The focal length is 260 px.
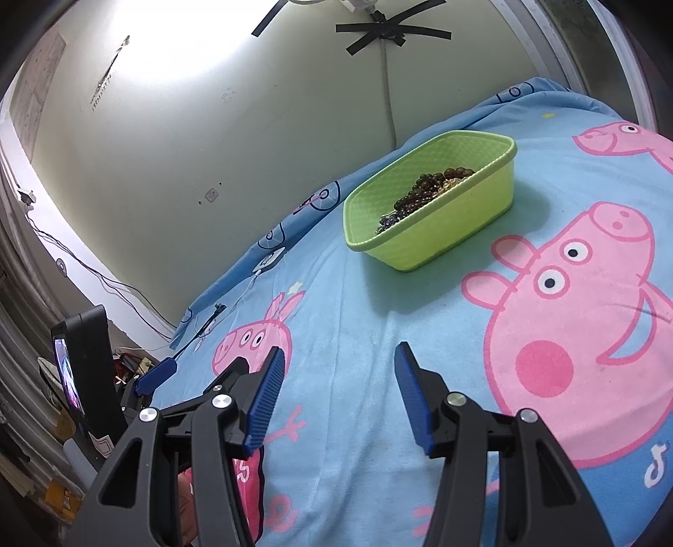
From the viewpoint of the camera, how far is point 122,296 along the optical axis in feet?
2.26

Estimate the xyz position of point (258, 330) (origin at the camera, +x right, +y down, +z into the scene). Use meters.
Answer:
(-0.114, 0.062, 0.356)

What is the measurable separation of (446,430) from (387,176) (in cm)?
31.2

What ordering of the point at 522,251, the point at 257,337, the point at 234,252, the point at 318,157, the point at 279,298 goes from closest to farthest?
the point at 522,251, the point at 257,337, the point at 279,298, the point at 318,157, the point at 234,252

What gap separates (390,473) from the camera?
114 mm

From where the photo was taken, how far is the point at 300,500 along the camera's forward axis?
13.1 centimetres

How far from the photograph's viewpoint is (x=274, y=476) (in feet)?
0.52

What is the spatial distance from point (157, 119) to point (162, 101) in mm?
44

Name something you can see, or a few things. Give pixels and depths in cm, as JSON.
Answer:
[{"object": "green basket", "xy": [463, 223], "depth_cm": 18.4}]

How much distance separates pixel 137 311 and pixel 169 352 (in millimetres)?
191

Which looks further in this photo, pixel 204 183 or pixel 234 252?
pixel 234 252

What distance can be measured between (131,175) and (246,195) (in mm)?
352

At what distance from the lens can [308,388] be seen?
20.8cm

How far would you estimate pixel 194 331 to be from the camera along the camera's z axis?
2.046 ft

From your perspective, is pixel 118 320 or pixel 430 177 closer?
pixel 430 177

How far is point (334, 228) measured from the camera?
0.44 metres

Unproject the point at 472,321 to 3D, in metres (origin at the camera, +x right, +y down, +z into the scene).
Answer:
(0.085, 0.022, 0.148)

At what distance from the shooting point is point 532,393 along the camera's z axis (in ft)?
0.30
